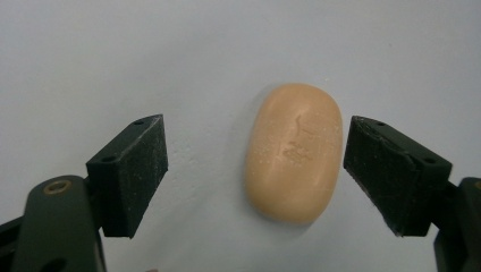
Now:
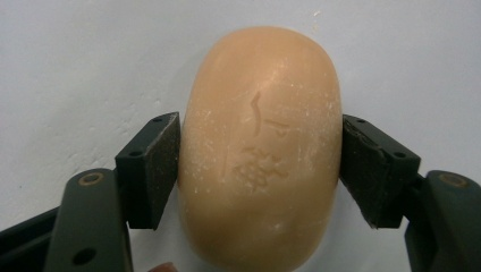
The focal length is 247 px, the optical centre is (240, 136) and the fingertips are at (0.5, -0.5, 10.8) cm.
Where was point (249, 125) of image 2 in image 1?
[293, 130]
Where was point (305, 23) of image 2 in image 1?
[320, 83]
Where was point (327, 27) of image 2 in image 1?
[333, 87]
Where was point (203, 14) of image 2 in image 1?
[263, 73]
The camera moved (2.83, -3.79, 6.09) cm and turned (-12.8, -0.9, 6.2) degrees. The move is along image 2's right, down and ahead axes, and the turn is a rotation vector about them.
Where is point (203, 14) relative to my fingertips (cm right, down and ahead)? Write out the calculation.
Same point in image 1: (263, 73)
Lens distortion: small
With the camera's turn undone = (263, 73) rotated by (12.8, 0.9, -6.2) degrees = (258, 7)
Disparity in x = 258 − 203 = 55 px
Pixels from centre = 258 − 240 = 18 px
Depth = (focal length × move right − pixels from centre × move ahead) ÷ disparity = (247 × 2.83 − 18 × 6.09) ÷ 55 = (699.01 − 109.62) ÷ 55 = 589.39 ÷ 55 = 10.7 cm
Right of the camera = (x − centre x) × depth ÷ focal length = (203 − 240) × 10.7 ÷ 247 = -1.6 cm
Down from the camera = (y − centre y) × depth ÷ focal length = (14 − 136) × 10.7 ÷ 247 = -5.3 cm
From the fingertips = (right, down, depth) − fingertips = (-1.6, -5.3, 10.7) − (0.5, -0.5, 10.8) = (-2.1, -4.8, -0.1) cm
Would the fingertips close on that exact spot? no
